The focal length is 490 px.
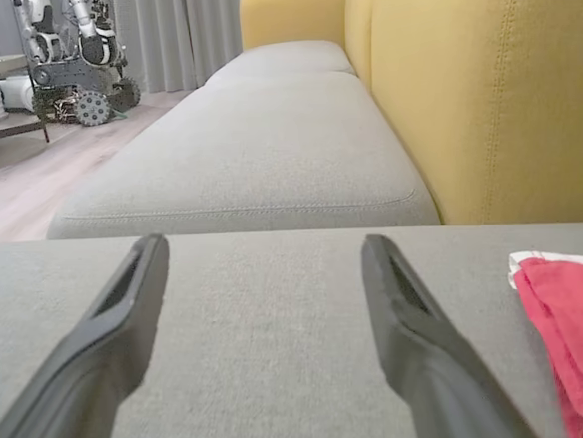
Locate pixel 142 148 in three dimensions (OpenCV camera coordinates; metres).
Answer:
(-0.275, -0.130, 0.891)

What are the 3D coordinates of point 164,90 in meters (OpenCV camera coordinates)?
(-1.001, -1.010, 3.798)

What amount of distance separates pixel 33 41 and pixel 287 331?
147.54 inches

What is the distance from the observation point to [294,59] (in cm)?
195.9

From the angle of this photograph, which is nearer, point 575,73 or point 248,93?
point 575,73

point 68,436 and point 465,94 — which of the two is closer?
point 68,436

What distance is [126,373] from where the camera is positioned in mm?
81

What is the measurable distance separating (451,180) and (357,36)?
1.31 meters

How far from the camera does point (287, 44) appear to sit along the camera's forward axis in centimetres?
259.1

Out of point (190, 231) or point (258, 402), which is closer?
point (258, 402)

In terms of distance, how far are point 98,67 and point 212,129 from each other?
2.35m

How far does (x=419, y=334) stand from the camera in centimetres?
8.3

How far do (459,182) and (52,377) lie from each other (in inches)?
24.82

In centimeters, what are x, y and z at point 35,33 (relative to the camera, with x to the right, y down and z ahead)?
(-180.0, -130.5, 331.0)

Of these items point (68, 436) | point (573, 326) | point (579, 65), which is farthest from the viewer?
point (579, 65)

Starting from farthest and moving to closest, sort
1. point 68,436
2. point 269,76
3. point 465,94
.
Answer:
point 269,76 > point 465,94 > point 68,436

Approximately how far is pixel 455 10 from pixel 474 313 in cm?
44.2

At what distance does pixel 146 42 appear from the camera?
12.006 ft

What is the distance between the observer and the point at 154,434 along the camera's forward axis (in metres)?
0.25

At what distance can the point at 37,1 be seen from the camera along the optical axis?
3281 millimetres

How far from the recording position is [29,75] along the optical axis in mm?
2978

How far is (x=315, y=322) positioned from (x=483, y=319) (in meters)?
0.11

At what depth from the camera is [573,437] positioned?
239 mm
